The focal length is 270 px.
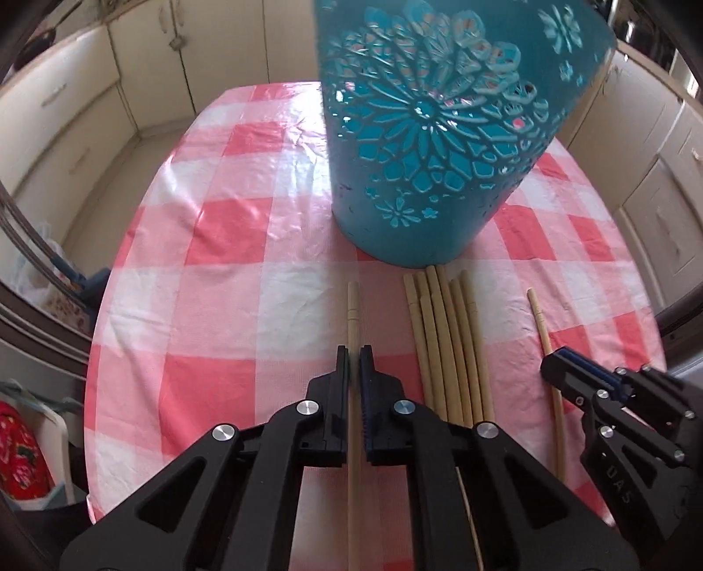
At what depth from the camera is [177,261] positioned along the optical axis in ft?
0.49

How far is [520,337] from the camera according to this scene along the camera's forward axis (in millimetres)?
141

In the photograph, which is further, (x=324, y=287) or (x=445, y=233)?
(x=324, y=287)

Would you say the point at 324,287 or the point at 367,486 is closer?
the point at 367,486

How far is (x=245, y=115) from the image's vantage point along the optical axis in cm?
23.3

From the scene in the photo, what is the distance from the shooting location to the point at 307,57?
742 mm

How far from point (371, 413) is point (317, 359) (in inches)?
2.32

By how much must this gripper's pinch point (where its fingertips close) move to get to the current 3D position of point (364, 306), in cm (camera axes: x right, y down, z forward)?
(0.8, -2.3, 1.5)

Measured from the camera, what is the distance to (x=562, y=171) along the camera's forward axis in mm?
240

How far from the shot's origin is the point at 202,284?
0.14m

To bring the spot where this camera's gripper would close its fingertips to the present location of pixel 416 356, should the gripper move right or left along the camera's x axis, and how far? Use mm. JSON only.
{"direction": "right", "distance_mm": 35}

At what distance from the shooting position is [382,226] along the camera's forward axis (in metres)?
0.13

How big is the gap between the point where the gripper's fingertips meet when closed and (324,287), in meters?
0.04

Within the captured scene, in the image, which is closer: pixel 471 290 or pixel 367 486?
pixel 367 486

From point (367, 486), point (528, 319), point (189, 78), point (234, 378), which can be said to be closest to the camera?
point (367, 486)

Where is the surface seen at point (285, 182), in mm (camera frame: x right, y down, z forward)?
(-47, -76, 186)

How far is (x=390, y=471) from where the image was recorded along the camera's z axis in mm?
104

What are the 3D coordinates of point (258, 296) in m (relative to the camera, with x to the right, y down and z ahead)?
(-0.050, 0.006, 0.144)

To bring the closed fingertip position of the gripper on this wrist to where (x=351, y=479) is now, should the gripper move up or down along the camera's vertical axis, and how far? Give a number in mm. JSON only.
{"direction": "down", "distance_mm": 55}

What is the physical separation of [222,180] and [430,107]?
0.17 m

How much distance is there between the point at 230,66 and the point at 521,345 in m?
1.22

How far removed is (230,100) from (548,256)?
377mm

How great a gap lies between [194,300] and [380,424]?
0.12 meters

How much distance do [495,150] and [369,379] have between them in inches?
3.69

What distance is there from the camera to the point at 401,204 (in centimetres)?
11.4

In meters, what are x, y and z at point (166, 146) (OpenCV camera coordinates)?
(-0.825, -0.623, 0.890)

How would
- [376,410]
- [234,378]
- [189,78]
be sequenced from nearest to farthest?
1. [376,410]
2. [234,378]
3. [189,78]
